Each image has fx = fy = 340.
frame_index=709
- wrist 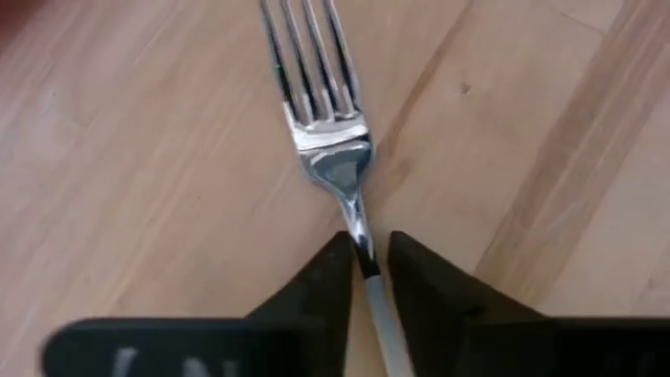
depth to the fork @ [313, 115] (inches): 3.8
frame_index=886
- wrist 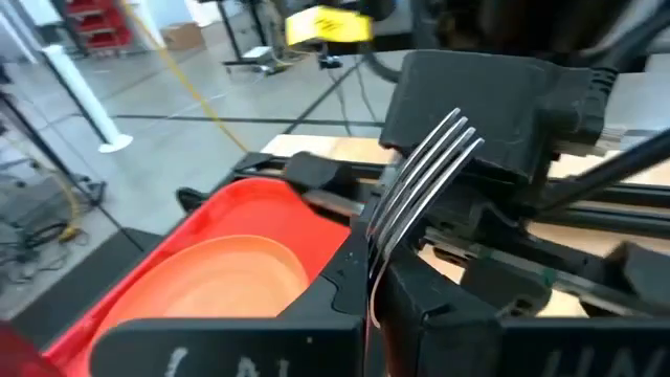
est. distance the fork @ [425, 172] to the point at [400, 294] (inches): 1.4
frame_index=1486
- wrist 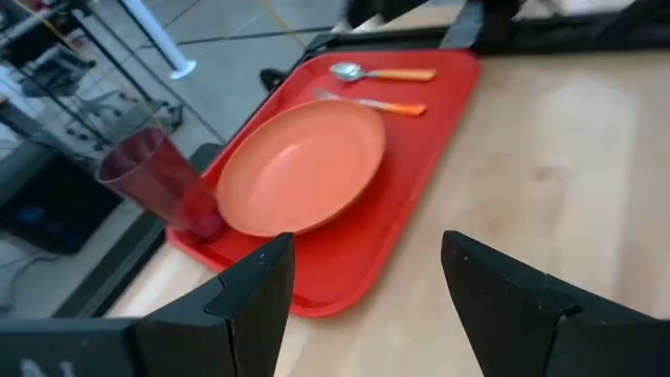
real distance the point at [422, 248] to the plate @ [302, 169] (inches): 8.8
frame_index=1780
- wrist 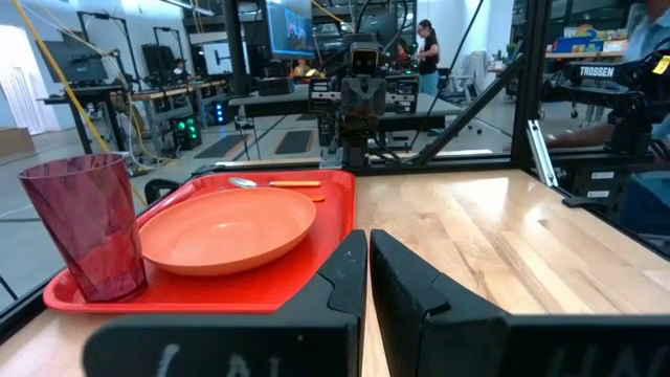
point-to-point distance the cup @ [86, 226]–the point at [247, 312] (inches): 7.2
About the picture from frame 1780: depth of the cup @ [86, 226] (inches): 13.2
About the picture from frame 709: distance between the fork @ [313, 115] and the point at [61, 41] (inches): 3.5
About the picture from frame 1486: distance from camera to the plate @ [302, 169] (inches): 19.8
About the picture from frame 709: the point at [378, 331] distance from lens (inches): 3.5
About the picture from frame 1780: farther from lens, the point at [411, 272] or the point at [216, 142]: point at [216, 142]
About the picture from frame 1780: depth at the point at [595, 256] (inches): 16.3
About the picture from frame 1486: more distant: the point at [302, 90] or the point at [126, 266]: point at [302, 90]
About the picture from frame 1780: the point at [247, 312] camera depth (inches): 13.2
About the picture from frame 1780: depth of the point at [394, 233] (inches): 19.9
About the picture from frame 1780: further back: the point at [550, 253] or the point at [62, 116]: point at [62, 116]
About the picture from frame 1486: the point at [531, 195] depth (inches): 13.9
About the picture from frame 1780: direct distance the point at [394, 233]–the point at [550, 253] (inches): 8.0
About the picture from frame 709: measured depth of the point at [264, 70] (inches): 3.9
